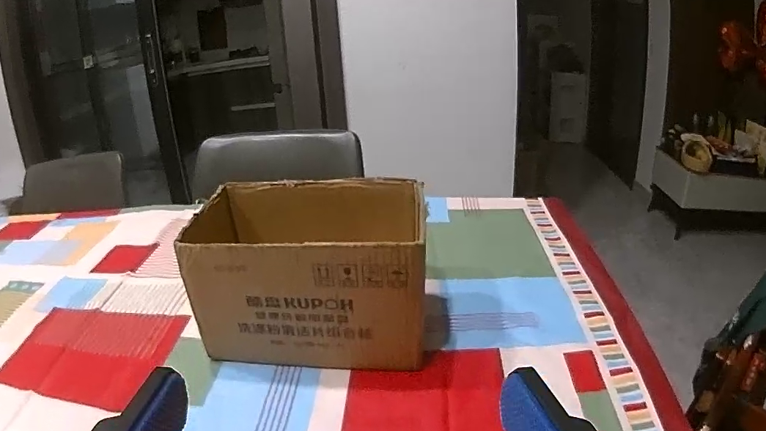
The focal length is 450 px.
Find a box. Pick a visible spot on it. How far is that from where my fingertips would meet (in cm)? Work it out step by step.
Where the fingertips would meet: at (347, 368), depth ~ 12.9 cm
Box: at (294, 272), depth ~ 39.8 cm
Forward = object depth - fingertip depth = 39.8 - 12.9 = 26.9 cm
Right of the fingertips ~ -4.5 cm
Down from the fingertips ~ -1.1 cm
Straight-line distance = sqrt(forward**2 + right**2 + down**2) = sqrt(26.9**2 + (-4.5)**2 + (-1.1)**2) = 27.3 cm
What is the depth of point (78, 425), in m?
0.394
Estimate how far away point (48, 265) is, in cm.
71.9
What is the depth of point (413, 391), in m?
0.424
